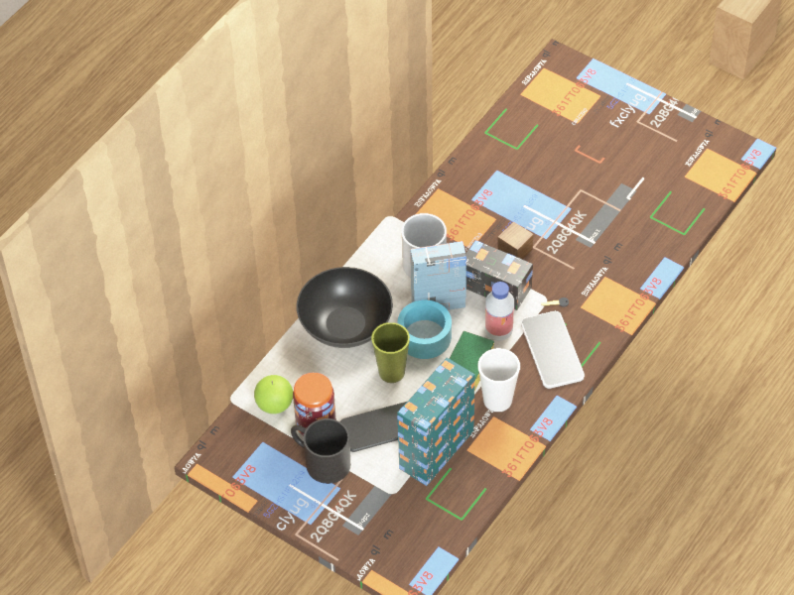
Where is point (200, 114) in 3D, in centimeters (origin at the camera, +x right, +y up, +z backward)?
(-35.8, 33.4, -398.4)

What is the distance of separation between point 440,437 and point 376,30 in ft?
3.484

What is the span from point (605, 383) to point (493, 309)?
3.081 ft

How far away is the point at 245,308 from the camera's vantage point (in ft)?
14.920

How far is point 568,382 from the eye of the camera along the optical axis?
12.902ft

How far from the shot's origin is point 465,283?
4053 millimetres

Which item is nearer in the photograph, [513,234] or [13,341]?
[513,234]

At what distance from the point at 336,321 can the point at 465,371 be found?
0.375 meters

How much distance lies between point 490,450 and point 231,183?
0.781 meters

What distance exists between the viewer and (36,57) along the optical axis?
541.2 cm

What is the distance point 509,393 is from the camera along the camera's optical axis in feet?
12.661

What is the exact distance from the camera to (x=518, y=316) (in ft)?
13.217

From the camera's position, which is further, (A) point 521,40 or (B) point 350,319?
(A) point 521,40

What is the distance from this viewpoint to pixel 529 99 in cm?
434.4

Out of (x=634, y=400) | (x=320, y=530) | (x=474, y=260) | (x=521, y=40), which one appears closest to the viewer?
(x=320, y=530)

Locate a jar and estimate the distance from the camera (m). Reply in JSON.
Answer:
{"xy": [313, 399], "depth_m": 3.790}

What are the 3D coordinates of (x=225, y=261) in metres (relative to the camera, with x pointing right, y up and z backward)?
(-0.342, 0.072, -4.361)

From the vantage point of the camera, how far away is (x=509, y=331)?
3.988 meters
